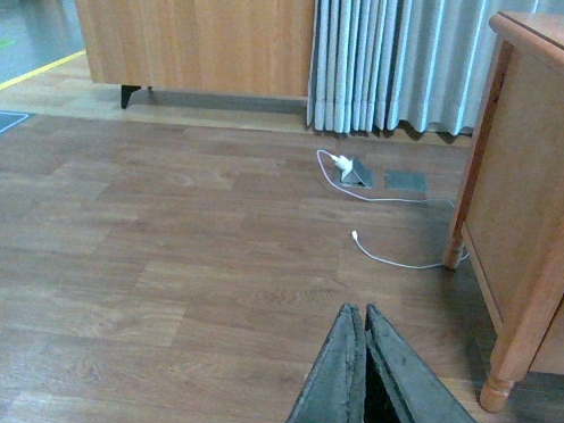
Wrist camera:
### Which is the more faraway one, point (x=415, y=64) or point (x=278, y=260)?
point (x=415, y=64)

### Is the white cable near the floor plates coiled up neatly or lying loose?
Lying loose.

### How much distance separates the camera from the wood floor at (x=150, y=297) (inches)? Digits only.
35.7

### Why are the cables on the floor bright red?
They're white, not red.

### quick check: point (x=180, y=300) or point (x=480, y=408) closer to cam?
point (x=480, y=408)

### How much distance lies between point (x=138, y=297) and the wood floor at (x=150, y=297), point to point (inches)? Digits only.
1.0

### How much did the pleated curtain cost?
Can't tell from a photo.

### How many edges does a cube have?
Twelve.

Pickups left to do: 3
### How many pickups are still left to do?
There are 3 pickups left to do.

